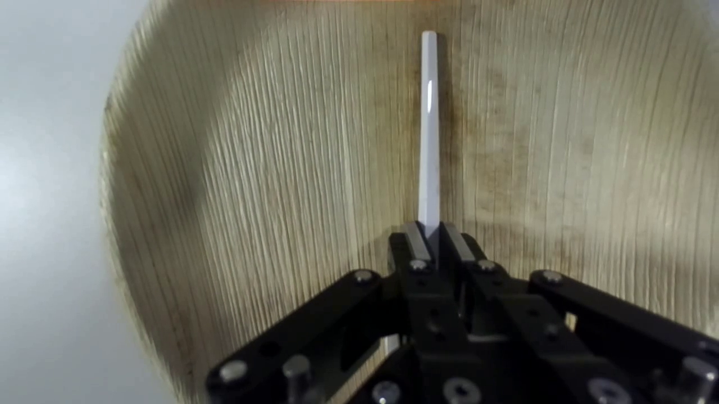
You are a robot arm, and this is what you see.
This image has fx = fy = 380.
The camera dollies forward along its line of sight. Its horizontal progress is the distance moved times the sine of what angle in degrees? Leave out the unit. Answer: 5
